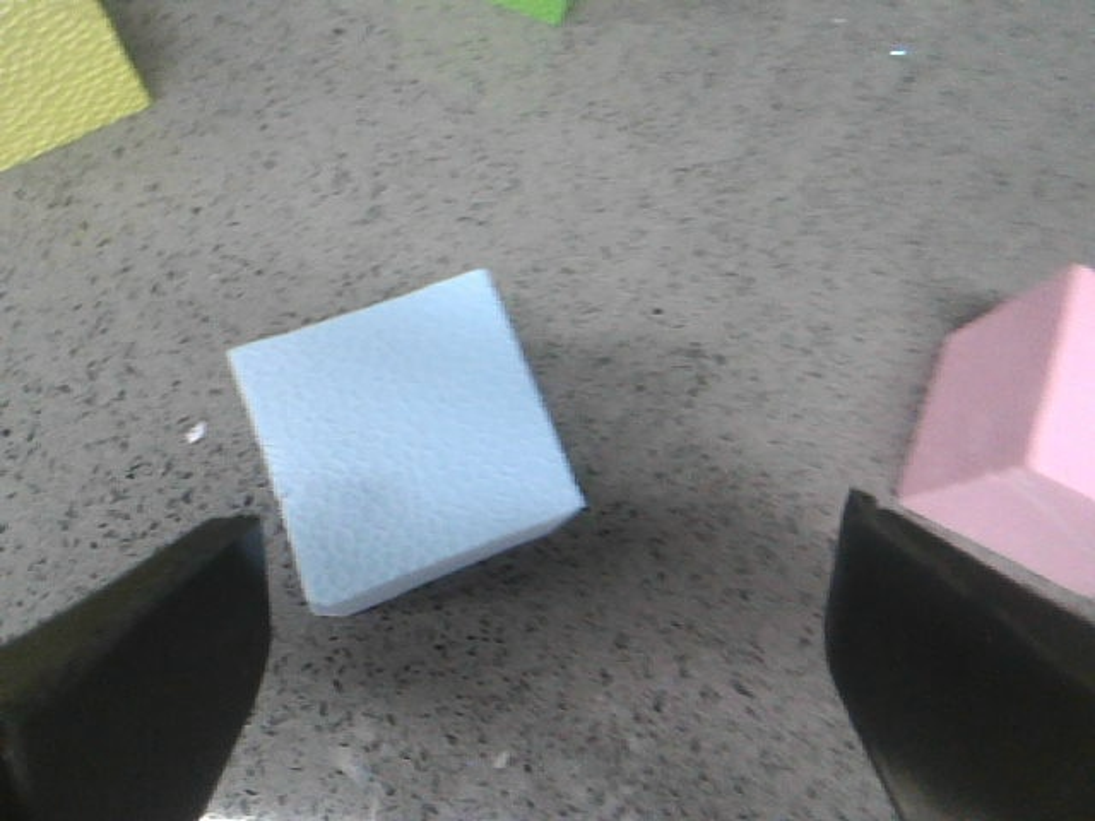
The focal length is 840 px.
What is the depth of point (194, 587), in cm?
8.5
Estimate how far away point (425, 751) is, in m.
0.217
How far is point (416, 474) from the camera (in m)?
0.178
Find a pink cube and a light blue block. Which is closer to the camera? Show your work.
Pink cube: pixel (1018, 445), depth ≈ 20.4 cm
Light blue block: pixel (402, 437), depth ≈ 18.0 cm
Compare the depths: 18.0 < 20.4
Closer to the camera: light blue block
